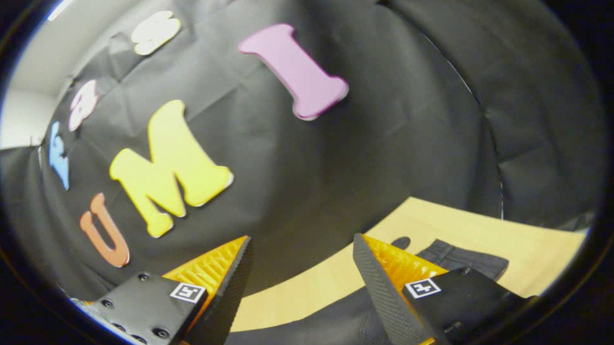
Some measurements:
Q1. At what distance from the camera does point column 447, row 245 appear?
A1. 12.1 in

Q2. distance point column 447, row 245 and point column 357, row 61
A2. 21.6 in

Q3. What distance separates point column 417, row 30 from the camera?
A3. 18.2 in

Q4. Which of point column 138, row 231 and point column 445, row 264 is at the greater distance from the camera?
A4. point column 138, row 231

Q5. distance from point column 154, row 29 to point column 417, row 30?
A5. 36.4 in

